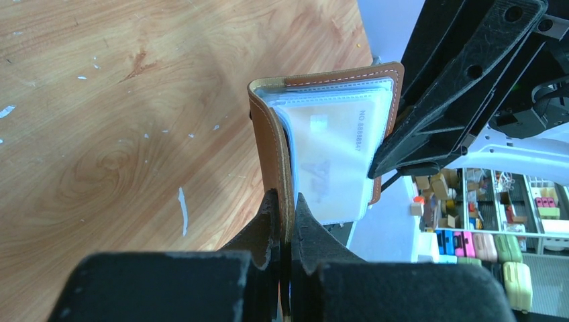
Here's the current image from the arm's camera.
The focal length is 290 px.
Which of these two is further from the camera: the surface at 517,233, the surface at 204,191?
The surface at 517,233.
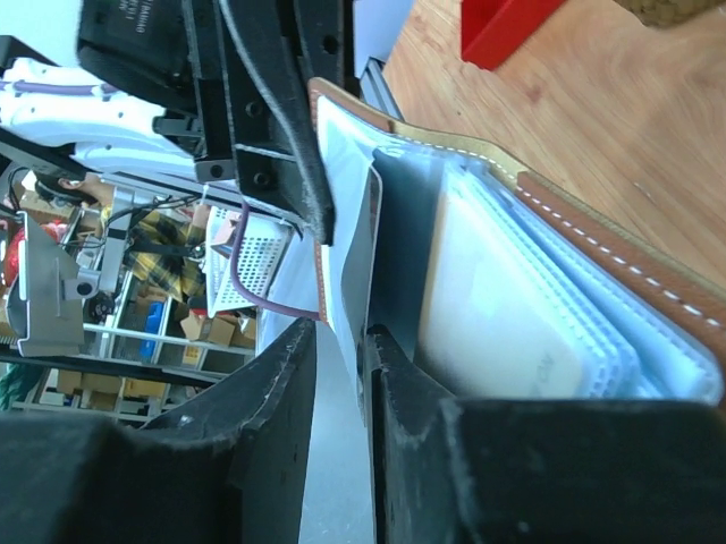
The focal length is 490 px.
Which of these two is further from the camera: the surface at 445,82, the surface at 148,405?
The surface at 148,405.
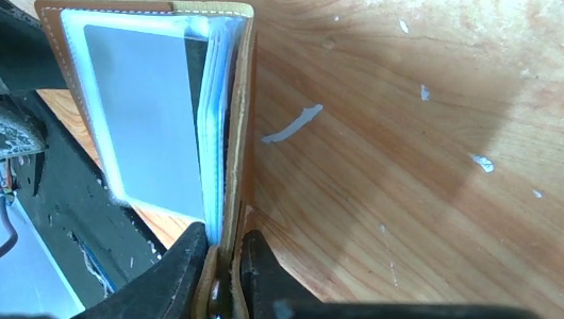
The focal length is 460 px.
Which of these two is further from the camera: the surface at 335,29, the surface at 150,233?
The surface at 150,233.
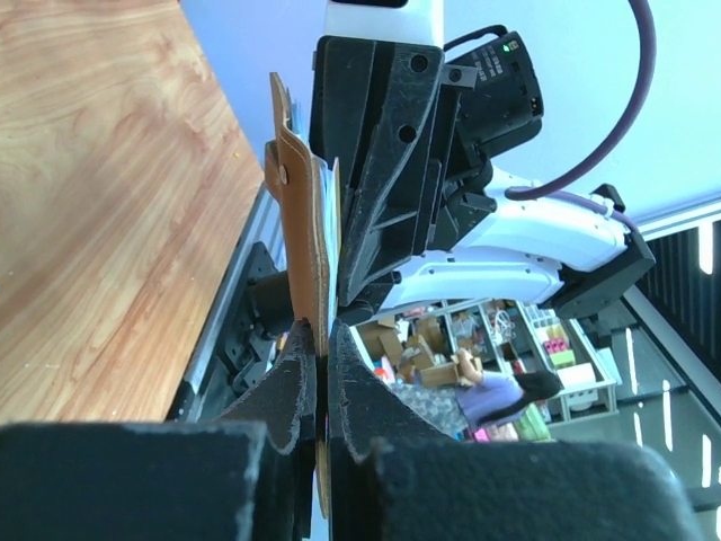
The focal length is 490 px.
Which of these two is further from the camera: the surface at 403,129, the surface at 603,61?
The surface at 603,61.
